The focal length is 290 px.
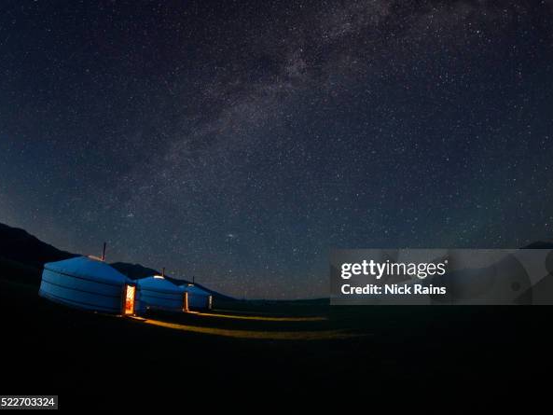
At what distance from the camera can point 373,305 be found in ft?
133

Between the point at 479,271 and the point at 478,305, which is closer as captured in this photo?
the point at 478,305

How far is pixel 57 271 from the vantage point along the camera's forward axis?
50.0ft

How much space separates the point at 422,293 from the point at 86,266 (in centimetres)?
2657

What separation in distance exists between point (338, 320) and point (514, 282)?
13021mm

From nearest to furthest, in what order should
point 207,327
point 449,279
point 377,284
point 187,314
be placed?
point 207,327 → point 377,284 → point 187,314 → point 449,279

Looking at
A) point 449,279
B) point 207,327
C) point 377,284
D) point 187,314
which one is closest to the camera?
point 207,327

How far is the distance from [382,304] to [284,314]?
50.1ft

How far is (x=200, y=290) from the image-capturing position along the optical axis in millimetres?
31566

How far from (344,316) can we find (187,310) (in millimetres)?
13884

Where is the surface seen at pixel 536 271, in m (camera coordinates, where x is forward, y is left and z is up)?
(19.43, -17.68, -4.31)

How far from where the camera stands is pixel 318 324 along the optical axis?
62.3ft

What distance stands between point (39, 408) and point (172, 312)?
63.9ft

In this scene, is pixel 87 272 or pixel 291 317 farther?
pixel 291 317

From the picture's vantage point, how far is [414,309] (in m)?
25.5

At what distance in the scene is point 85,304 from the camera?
48.4 ft

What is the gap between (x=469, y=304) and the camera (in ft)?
69.7

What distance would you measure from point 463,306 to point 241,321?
1573cm

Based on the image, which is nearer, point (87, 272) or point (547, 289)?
point (87, 272)

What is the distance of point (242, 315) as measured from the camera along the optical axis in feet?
88.7

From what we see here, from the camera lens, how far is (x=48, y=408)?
13.9 feet

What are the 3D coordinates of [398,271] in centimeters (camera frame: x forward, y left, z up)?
(2233, -950, -493)

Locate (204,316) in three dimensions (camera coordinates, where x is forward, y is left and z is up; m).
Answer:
(22.24, 5.53, -8.33)
